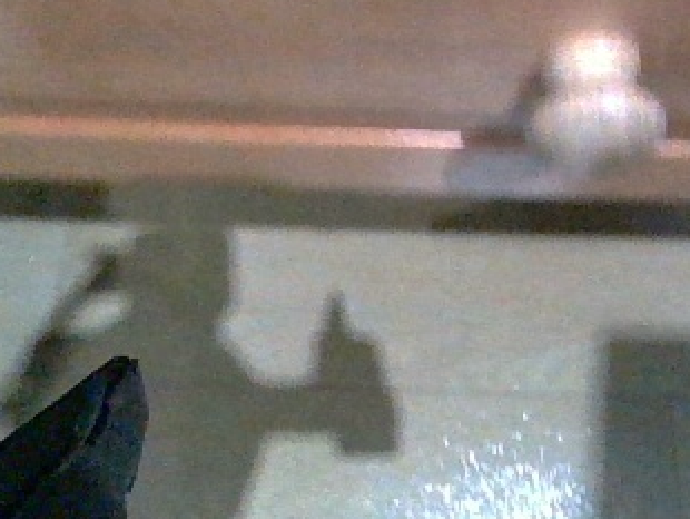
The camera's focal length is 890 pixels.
Prompt: How far does the camera sit from the surface at (x=32, y=266)?
(1) 56.2 cm
(2) 39.5 cm
Response: 1

Prompt: Find the depth of the surface at (x=553, y=486).
(1) 30.9 cm
(2) 51.1 cm
Response: 2

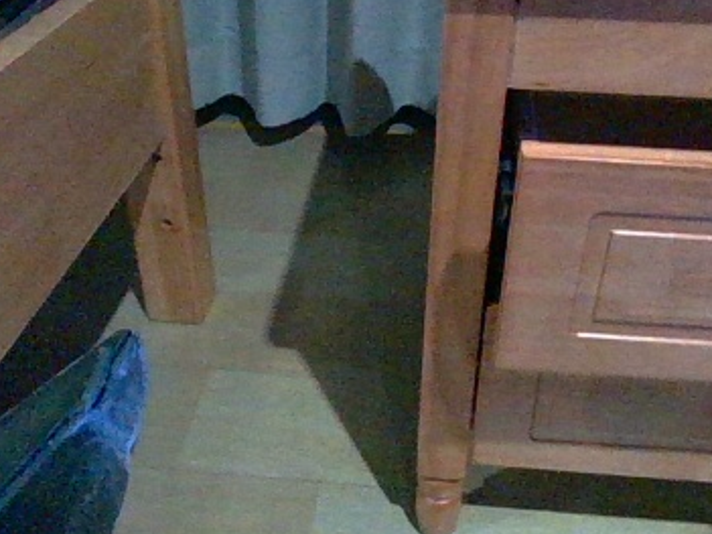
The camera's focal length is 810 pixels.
Prompt: How far does the camera sit from the surface at (x=218, y=396)?
(1) 77.8 cm
(2) 50.6 cm
Response: 1

Prompt: Find the depth of the surface at (x=650, y=435).
(1) 55.5 cm
(2) 128.8 cm
(3) 84.6 cm
Response: 1

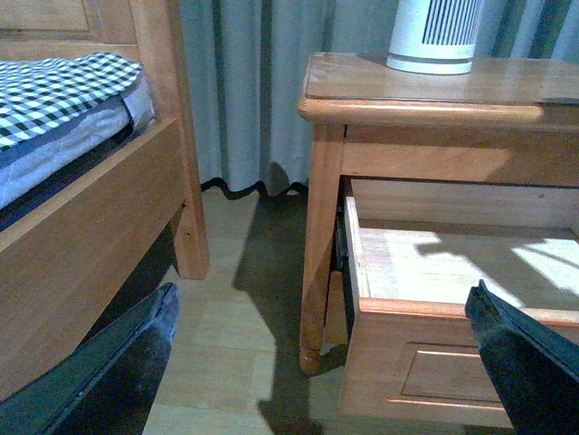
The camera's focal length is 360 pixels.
Prompt: How far does the camera sit from the surface at (x=114, y=153)?
(1) 149.3 cm
(2) 48.5 cm
(3) 27.6 cm
(4) 85.1 cm
Response: 2

Prompt: Find the depth of the surface at (x=99, y=201).
(1) 83.6 cm
(2) 42.0 cm
Response: 2

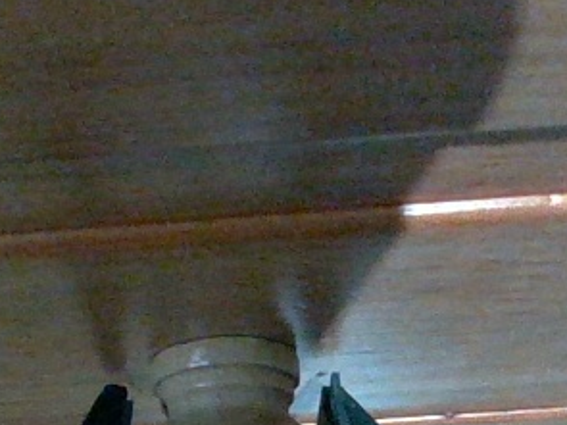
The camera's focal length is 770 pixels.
Prompt: How far does the camera sit from the surface at (x=466, y=208)?
(1) 5.1 cm
(2) 7.3 cm
Response: 2

Prompt: Find the depth of the surface at (x=491, y=222).
(1) 25.7 cm
(2) 13.8 cm
(3) 4.0 cm
(4) 7.4 cm
Response: 4

